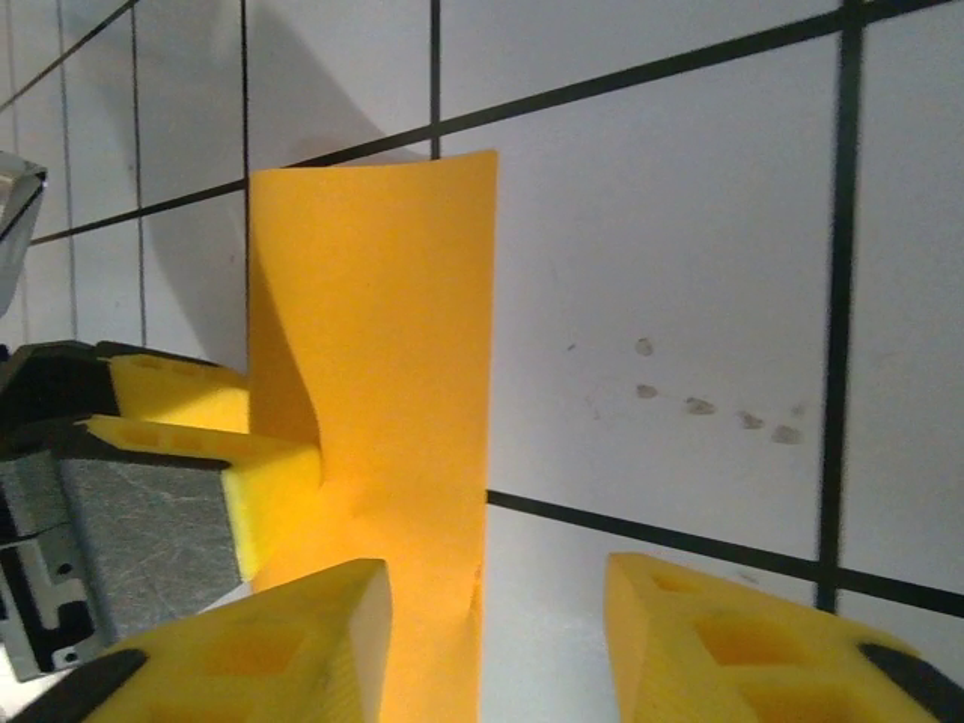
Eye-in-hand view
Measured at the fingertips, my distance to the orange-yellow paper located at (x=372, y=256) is 118mm.
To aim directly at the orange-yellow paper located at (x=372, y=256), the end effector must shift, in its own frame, up.
